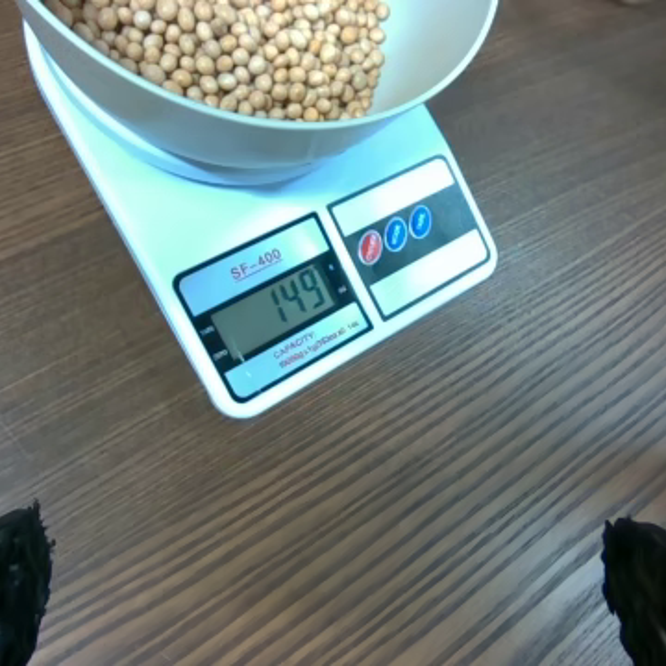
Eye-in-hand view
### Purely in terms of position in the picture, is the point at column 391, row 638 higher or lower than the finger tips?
Lower.

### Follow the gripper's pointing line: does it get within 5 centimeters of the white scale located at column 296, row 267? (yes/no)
Yes.

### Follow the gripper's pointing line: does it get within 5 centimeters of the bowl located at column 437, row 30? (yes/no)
No.

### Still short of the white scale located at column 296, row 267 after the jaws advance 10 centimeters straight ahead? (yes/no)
Yes.

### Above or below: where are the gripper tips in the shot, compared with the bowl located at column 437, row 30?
Below.

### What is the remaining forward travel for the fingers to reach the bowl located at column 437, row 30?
7.1 inches.

